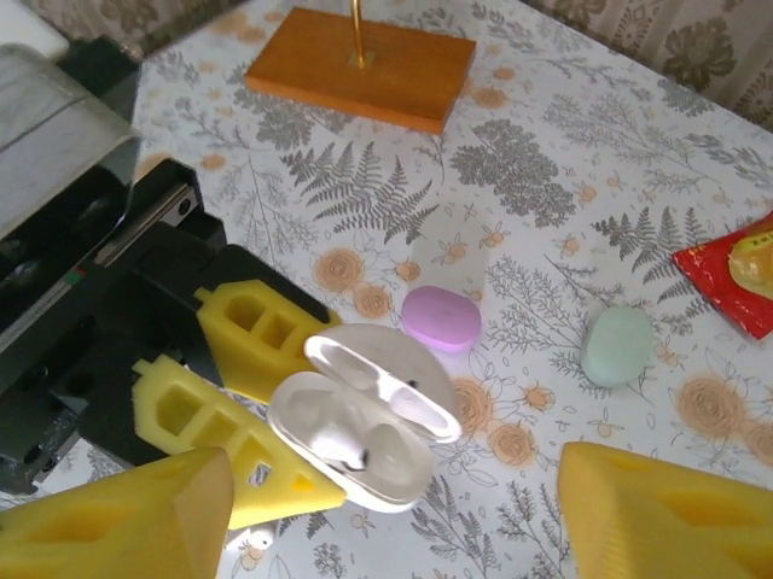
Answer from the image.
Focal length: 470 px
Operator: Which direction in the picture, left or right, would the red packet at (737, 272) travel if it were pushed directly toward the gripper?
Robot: left
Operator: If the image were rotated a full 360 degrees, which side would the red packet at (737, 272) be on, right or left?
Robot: right
